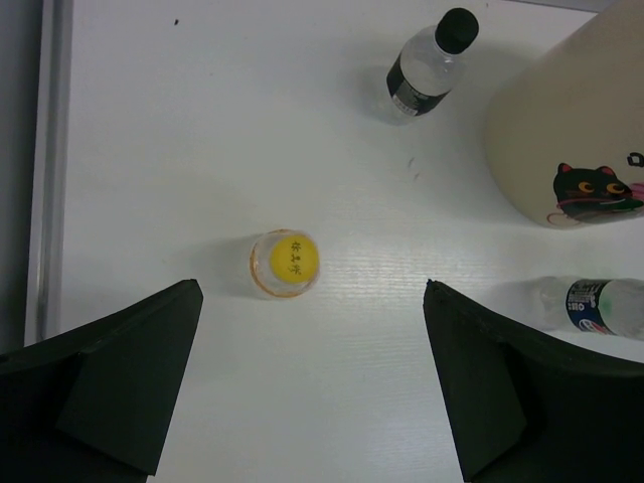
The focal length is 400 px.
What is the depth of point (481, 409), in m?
0.097
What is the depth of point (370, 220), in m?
0.423
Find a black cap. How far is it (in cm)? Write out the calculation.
Location: (457, 30)
Edges: (442, 20), (471, 42)
Span in pixels = √((471 - 442)² + (42 - 20)²) = 36 px
Physical span ≈ 3.0 cm
Distance from the camera = focal length · physical span / span in pixels = 400 · 3.0 / 36 = 33.3 cm
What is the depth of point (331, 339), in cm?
40.2
